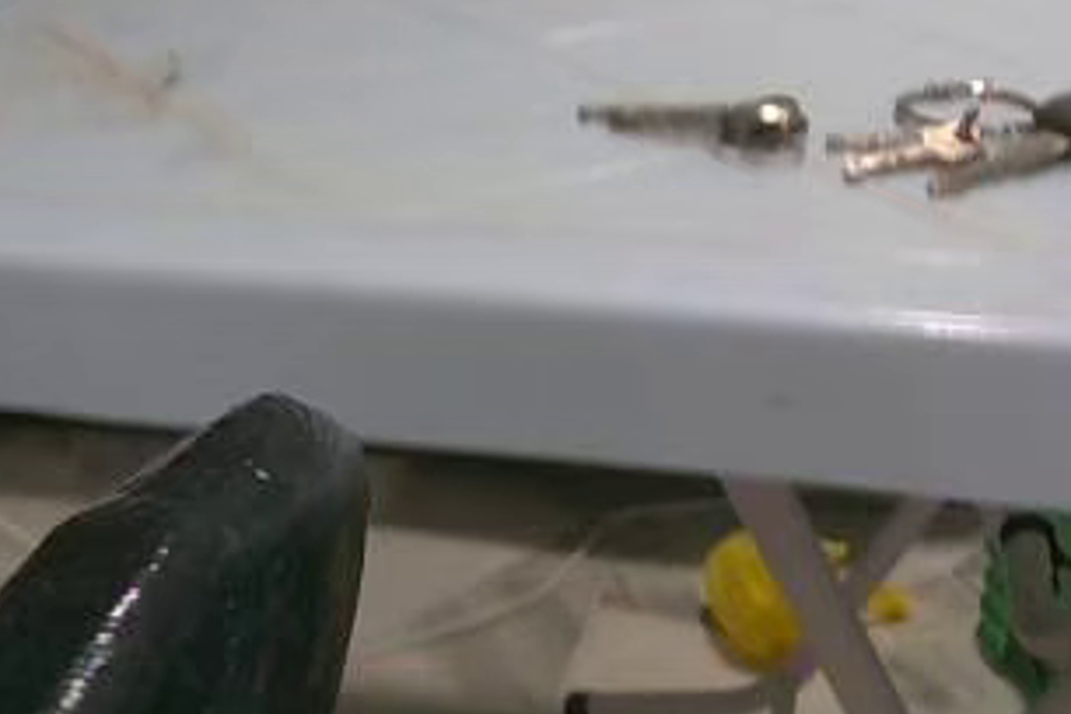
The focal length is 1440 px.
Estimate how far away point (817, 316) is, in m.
0.296
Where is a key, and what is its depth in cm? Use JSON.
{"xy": [750, 124], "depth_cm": 38.1}
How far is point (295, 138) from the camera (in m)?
0.390
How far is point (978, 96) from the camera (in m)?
0.414
